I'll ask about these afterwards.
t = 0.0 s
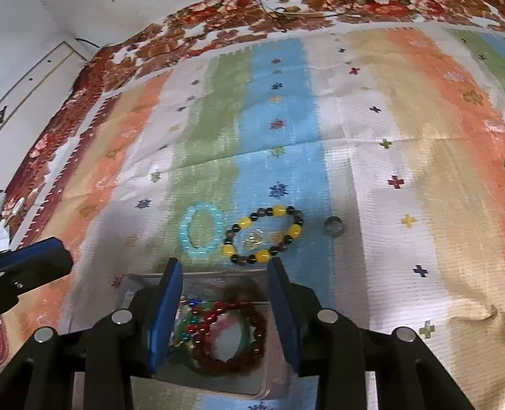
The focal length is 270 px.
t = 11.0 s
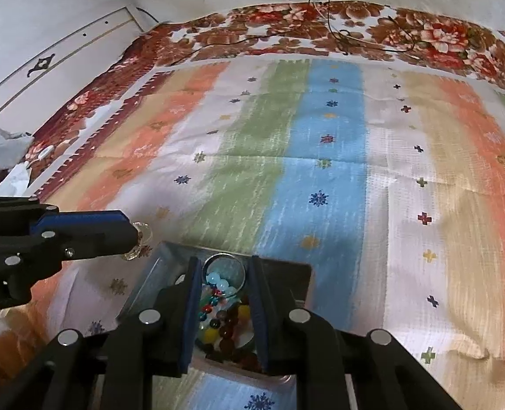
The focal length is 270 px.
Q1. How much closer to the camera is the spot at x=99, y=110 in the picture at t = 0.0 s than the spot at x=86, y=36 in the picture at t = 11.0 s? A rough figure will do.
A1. 159 mm

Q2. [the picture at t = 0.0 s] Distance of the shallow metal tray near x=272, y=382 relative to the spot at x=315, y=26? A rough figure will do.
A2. about 723 mm

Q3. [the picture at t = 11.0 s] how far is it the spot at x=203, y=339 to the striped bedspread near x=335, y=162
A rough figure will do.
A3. about 271 mm

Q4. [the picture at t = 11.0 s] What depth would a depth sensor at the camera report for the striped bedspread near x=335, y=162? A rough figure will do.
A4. about 350 mm

